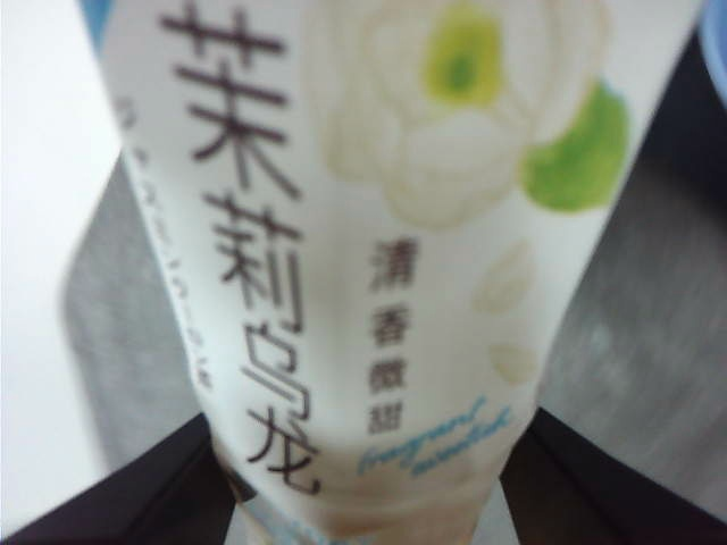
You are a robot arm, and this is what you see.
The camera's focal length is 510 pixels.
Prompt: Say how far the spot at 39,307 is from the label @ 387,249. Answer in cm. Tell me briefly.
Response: Close to 71.9 centimetres.

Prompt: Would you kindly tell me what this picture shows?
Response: It shows a close-up of a white package printed with Chinese text and a pale flower, between two dark gripper fingers over a grey surface.

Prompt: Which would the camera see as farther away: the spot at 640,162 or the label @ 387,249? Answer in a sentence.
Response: That would be the spot at 640,162.

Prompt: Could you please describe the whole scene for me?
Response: A mostly white package with large dark Chinese characters, a pale flower with a yellow centre and a green leaf fills the middle of the view, with dark gripper fingers at the lower left and right. Behind it is a blurry grey surface, with a bright white area on the left and a bit of a blue-edged object at the upper right.

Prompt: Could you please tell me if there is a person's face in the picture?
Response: No, there is no face in the picture.

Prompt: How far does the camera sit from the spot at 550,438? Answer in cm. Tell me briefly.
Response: Maybe 9.1 centimetres.

